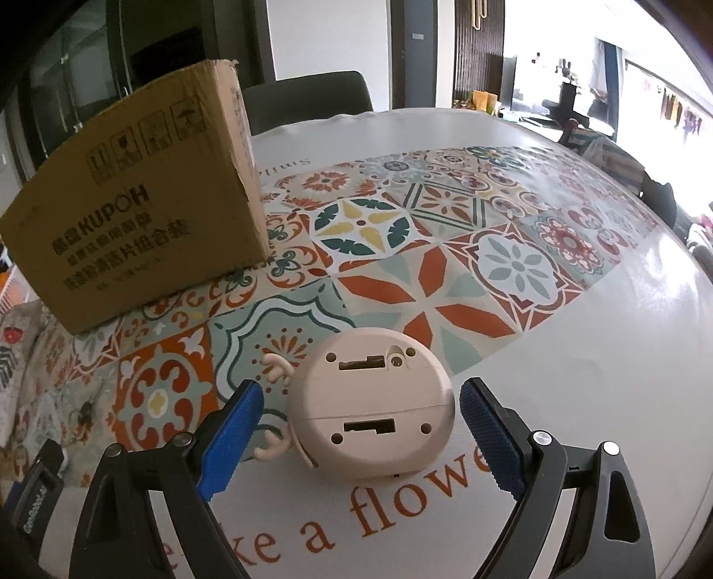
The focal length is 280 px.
The front-to-back separation from the point at column 390, row 518 back to the point at column 374, row 86 is 1.025 metres.
The distance between the lens and the point at column 568, row 172 is 0.337 metres.
Between the point at column 346, row 274 and the point at column 372, row 348, the lens is nearest to the point at column 372, row 348.
From the point at column 374, row 86 to the point at column 540, row 141 it is 1.098 metres.
The range from the camera to the point at column 453, row 152 is 0.343 metres.
The camera is separated from the point at column 540, row 141 by 0.446 metres.
